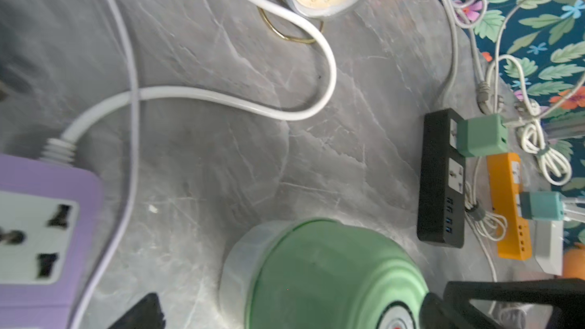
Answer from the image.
Question: Lining up with the mint green grinder @ (331, 308) — what's the left/right and up/down move for the gripper? Reply in plain English.
Answer: Correction is 1.4 cm right and 1.0 cm down.

Question: How far off is the mint green grinder @ (331, 308) from whoever took this picture? Reply in plain English.
Answer: 10.6 cm, roughly.

